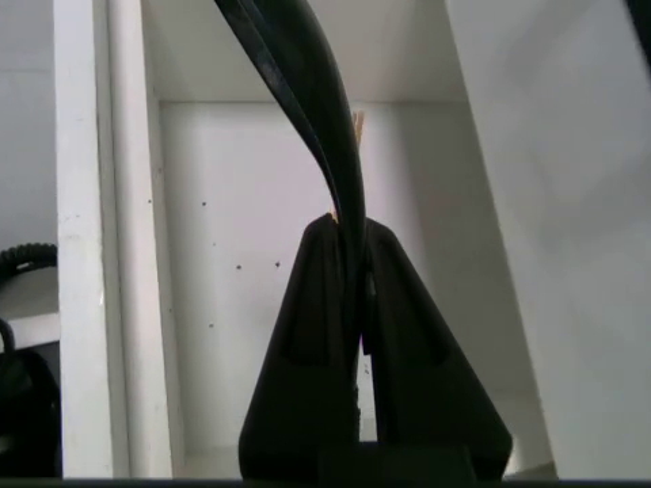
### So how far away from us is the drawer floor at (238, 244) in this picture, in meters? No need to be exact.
about 0.38m

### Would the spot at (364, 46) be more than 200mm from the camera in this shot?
yes

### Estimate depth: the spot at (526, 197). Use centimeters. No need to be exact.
about 21cm

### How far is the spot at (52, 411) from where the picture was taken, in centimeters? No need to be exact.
about 46cm

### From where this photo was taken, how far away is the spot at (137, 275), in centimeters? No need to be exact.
about 21cm

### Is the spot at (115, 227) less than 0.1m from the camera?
no

